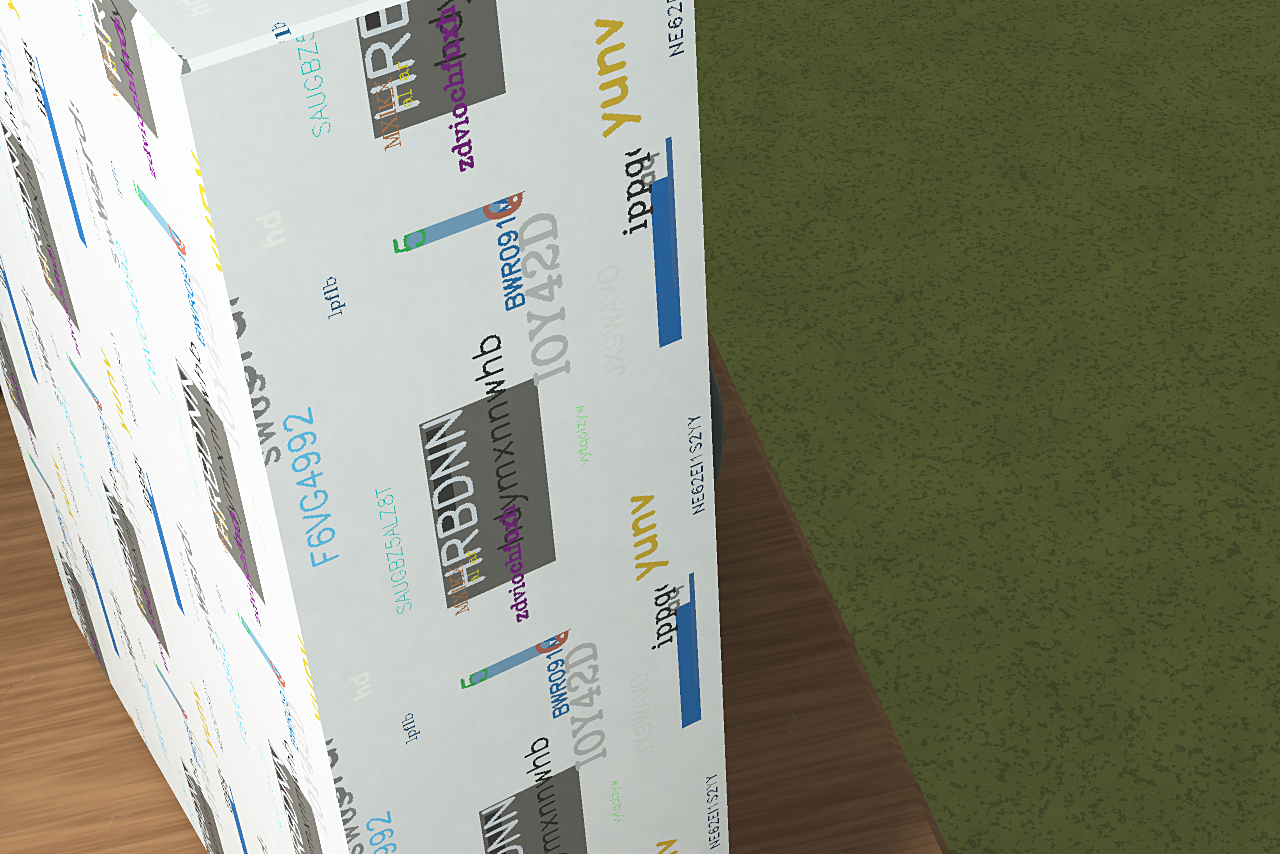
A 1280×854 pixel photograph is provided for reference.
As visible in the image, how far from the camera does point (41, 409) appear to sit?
354 mm

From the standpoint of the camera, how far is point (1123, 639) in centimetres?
166.7

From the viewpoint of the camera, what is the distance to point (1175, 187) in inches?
84.07

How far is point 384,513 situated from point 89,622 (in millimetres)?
192

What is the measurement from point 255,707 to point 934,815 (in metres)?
1.312

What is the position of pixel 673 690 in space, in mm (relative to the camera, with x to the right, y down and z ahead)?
(4, 34, 277)

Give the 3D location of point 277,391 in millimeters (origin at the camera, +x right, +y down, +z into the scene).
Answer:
(-36, -4, 217)

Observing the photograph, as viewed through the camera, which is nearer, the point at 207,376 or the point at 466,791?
the point at 207,376

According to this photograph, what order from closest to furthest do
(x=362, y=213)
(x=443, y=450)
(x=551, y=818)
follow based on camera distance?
1. (x=362, y=213)
2. (x=443, y=450)
3. (x=551, y=818)

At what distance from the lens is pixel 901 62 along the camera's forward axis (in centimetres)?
234.7

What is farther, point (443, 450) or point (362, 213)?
point (443, 450)

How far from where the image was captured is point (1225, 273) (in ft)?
6.634

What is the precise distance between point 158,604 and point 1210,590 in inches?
58.29

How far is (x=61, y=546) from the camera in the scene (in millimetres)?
401

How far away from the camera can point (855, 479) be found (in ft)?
5.992

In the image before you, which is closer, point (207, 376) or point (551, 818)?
point (207, 376)

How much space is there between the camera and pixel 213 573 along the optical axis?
0.271m

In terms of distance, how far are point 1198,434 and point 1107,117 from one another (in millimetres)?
512

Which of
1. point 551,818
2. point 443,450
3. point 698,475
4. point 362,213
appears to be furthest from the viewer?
point 551,818

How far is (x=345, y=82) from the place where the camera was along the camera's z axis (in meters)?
0.201

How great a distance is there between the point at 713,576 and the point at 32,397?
14.4cm

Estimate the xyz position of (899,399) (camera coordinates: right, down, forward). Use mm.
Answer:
(230, -24, 1905)
